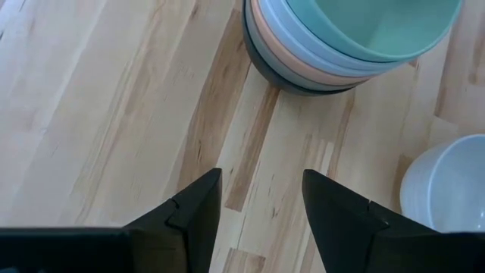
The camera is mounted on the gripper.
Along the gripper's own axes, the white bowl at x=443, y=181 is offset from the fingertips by 0.246 m right, 0.103 m down and 0.179 m forward.
